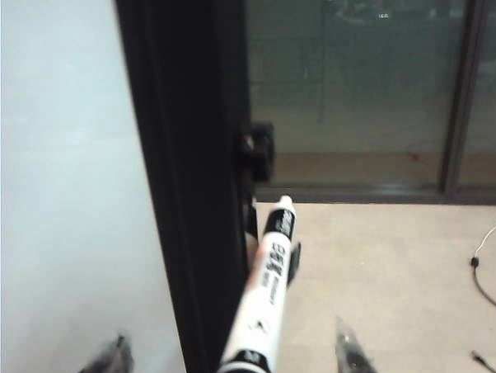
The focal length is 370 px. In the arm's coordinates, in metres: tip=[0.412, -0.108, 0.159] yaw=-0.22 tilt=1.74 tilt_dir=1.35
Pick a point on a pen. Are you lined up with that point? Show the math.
Pen: pixel (262, 301)
Where the gripper would land if it went straight down: (235, 372)
Error right in the picture ≈ 0.006 m
Error up in the picture ≈ 0.028 m
Picture right, in the arm's axes = (cos(yaw), sin(yaw)) = (cos(-0.22), sin(-0.22)) = (0.976, -0.218)
Picture up, in the arm's axes = (-sin(yaw), cos(yaw)) = (0.218, 0.976)
Move = error right * picture right + error up * picture up = 0.006 * (0.976, -0.218) + 0.028 * (0.218, 0.976) = (0.012, 0.026) m
Goal = tip + move = (0.412, -0.108) + (0.012, 0.026) = (0.424, -0.082) m
Distance to move = sqrt(0.012^2 + 0.026^2) = 0.029 m
Lined up (within 0.02 m)? 0.029 >= 0.02, so no
